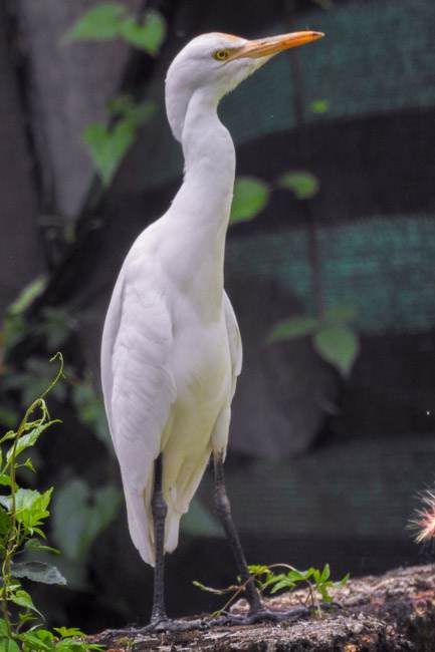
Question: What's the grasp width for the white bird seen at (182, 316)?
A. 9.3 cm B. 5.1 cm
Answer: A

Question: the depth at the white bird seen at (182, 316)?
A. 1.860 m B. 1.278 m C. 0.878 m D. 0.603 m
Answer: B

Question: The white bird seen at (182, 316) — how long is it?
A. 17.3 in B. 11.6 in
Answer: A

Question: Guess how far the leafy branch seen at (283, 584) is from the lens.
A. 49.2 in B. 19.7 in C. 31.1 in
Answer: A

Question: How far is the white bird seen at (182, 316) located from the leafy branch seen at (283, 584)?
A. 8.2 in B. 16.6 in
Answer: A

